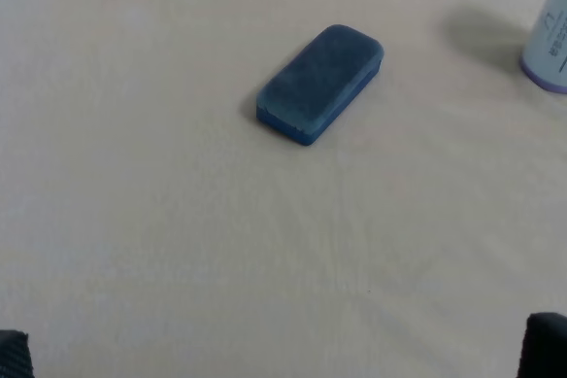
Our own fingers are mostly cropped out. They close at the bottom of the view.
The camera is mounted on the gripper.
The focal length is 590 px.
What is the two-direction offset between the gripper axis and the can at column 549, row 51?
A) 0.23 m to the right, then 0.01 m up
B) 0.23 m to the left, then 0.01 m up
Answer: A
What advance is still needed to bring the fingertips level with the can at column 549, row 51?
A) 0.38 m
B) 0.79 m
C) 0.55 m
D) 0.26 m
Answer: A
